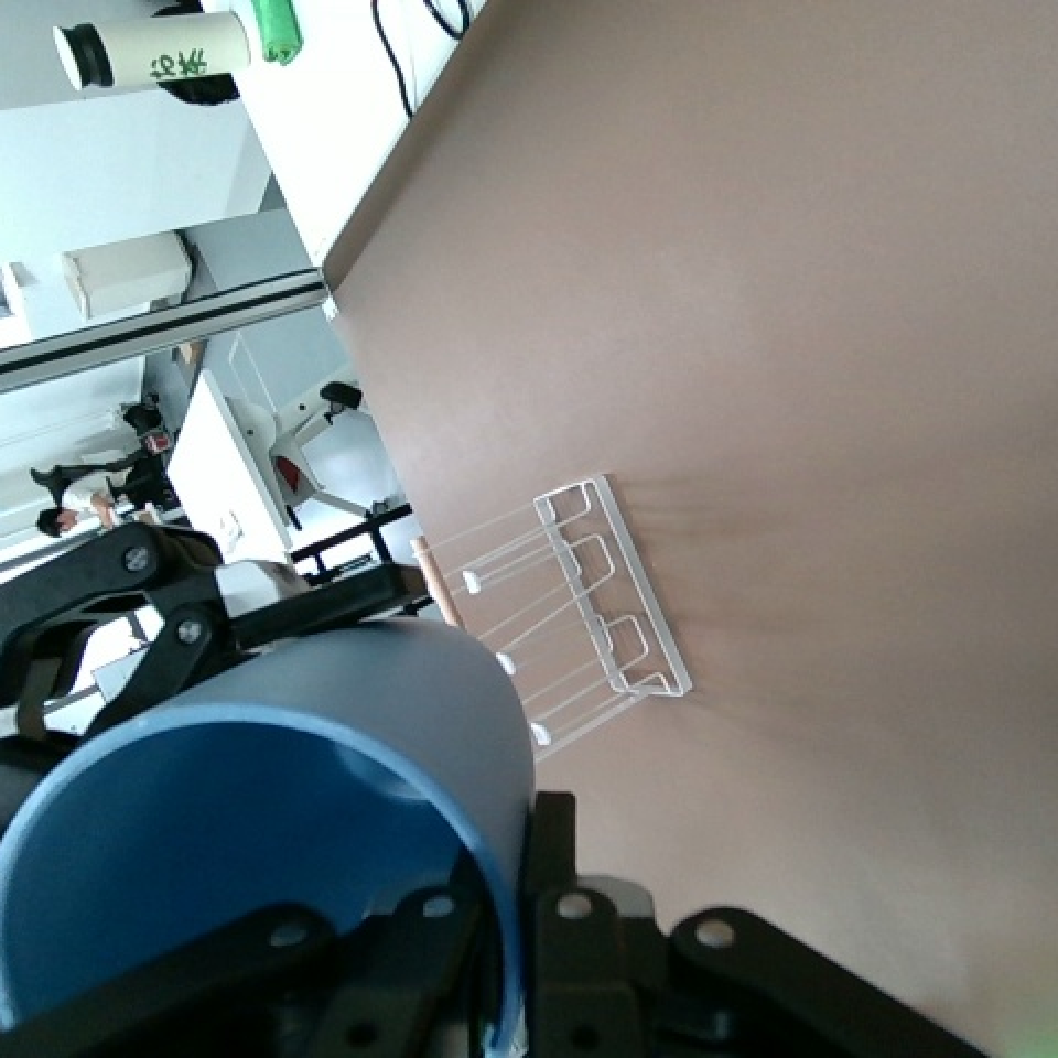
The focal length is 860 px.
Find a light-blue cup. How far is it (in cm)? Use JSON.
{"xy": [325, 776], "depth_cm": 20.6}
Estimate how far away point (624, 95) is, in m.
0.59
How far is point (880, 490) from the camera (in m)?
0.55
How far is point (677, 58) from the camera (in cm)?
54.3
